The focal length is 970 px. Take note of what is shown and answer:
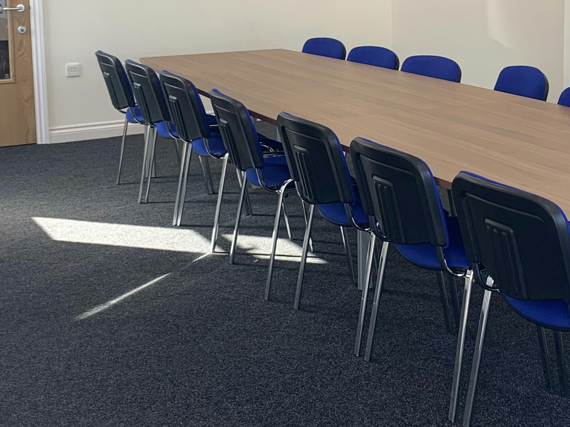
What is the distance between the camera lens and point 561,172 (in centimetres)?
319

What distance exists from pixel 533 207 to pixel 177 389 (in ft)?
5.20

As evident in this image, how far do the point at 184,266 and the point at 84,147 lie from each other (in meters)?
3.25

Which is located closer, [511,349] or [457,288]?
[511,349]

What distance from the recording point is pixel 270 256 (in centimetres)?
485

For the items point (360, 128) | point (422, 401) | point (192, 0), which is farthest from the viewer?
point (192, 0)

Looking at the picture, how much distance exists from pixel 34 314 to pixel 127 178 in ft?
8.12

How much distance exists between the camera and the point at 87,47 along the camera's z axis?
8.02 metres

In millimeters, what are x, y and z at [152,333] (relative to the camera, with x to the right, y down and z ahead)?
(-515, 470, 4085)

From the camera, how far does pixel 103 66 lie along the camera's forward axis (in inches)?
256

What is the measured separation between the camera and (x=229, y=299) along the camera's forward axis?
14.5ft

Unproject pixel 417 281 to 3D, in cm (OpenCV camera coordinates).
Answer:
(62, 31, 451)

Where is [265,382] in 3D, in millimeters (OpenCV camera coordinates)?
(-59, 594, 3582)

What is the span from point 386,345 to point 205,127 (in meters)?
1.86

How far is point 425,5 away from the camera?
8500mm

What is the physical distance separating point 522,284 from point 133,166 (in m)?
4.75

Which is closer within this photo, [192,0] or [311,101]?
[311,101]

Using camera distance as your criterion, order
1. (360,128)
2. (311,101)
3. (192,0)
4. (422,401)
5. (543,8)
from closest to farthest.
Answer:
(422,401)
(360,128)
(311,101)
(543,8)
(192,0)

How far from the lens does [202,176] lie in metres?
6.78

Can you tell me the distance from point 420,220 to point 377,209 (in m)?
0.26

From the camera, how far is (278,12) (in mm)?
8620

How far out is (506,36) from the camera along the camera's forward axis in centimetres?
752
